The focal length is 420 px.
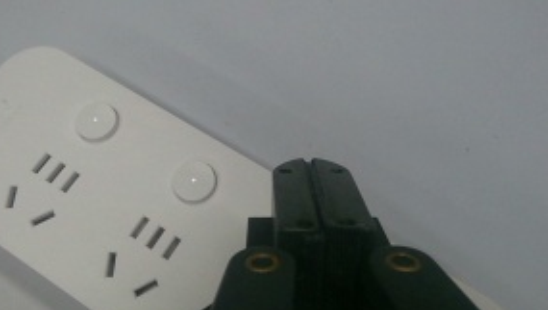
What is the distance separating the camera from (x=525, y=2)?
0.208 m

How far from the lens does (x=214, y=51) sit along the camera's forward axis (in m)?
0.189

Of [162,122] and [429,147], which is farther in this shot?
[429,147]

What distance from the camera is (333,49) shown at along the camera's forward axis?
0.633ft

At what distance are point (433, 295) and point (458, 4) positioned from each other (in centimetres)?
18.2

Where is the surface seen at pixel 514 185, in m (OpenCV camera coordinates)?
(0.101, 0.013, 0.177)

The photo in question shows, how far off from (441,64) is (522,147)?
0.165 feet

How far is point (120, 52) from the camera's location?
18.7 centimetres

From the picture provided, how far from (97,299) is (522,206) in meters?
0.165

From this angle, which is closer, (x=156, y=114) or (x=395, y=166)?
(x=156, y=114)

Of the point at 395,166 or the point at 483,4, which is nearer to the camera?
the point at 395,166

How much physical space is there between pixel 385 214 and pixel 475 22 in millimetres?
107

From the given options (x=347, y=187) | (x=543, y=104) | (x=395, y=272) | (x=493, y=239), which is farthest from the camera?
(x=543, y=104)

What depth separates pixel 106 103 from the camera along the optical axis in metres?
0.145

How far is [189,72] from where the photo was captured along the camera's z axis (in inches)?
7.27

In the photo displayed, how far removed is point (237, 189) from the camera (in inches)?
5.42

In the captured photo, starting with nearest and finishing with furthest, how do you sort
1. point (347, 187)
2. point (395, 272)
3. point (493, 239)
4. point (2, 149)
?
point (395, 272)
point (347, 187)
point (2, 149)
point (493, 239)

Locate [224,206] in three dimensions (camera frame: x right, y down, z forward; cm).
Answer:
(-1.6, 1.7, 13.5)

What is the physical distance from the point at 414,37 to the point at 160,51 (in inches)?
4.61

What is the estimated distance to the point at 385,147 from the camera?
0.179m

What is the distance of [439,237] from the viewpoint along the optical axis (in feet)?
0.549

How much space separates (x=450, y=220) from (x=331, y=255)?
11.2 cm

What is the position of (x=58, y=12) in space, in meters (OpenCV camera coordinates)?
(-0.101, -0.066, 0.193)
